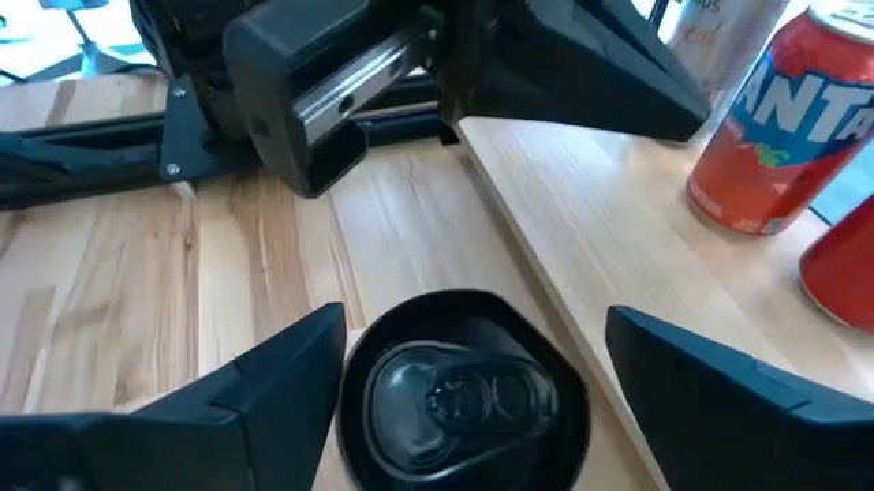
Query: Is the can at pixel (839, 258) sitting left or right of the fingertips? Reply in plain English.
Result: Right, I think.
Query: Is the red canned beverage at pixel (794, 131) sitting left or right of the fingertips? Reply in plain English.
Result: Right, I think.
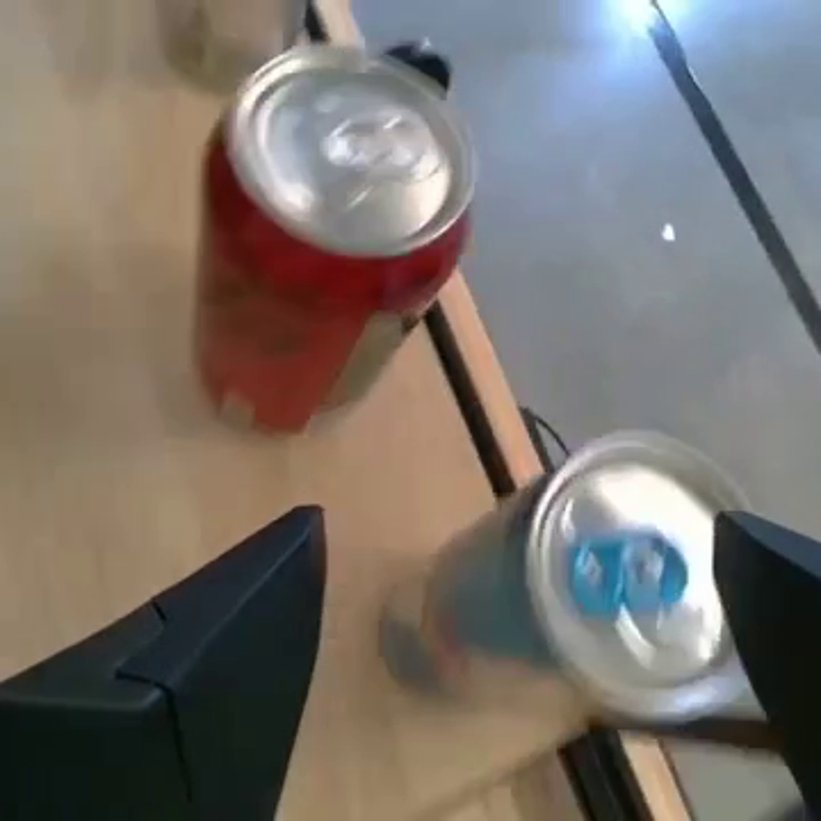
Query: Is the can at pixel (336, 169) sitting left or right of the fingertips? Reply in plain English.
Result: Left, I think.
